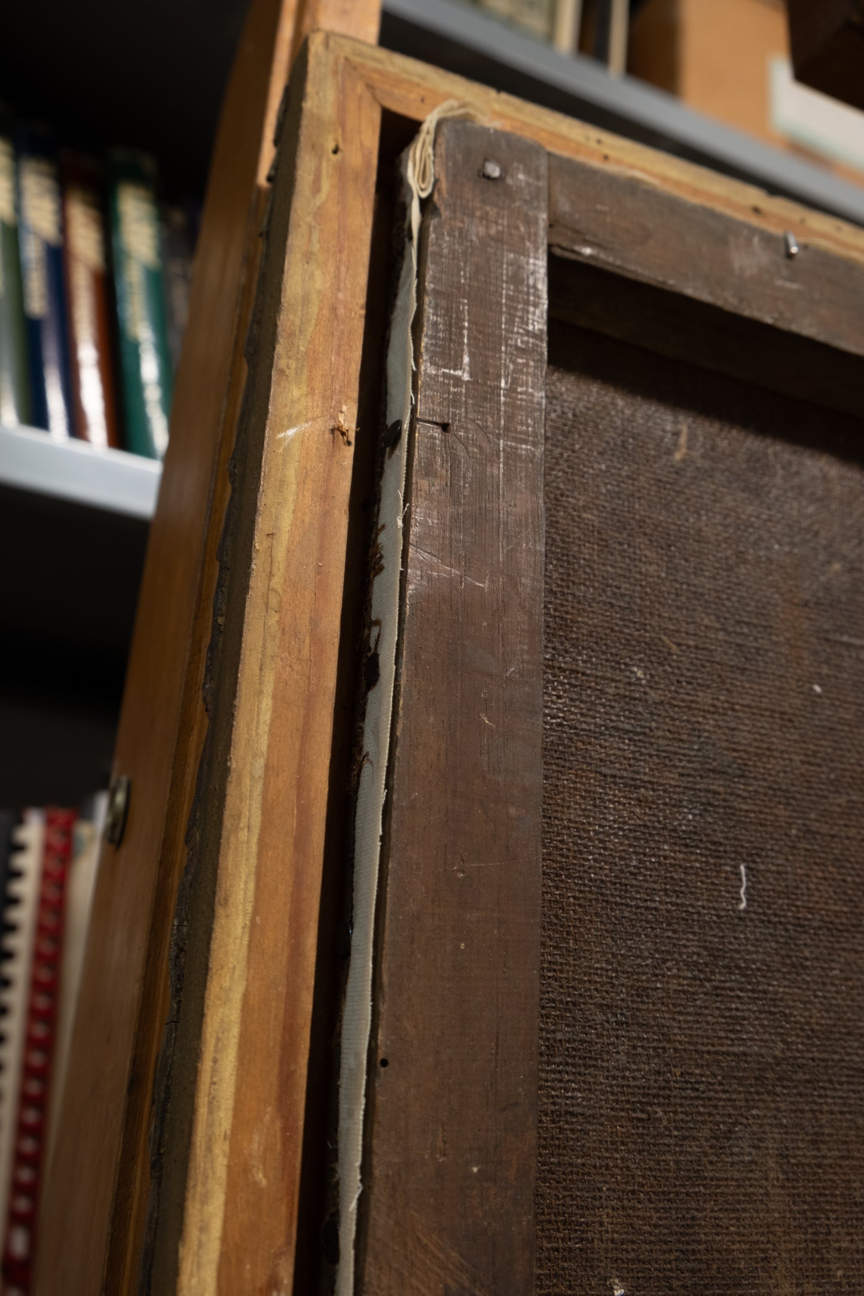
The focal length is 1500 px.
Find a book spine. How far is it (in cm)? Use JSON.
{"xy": [43, 284], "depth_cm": 112.2}
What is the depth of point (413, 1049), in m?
0.658
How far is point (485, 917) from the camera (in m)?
0.681
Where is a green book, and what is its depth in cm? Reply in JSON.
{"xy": [140, 303], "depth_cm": 114.7}
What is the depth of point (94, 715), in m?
1.353
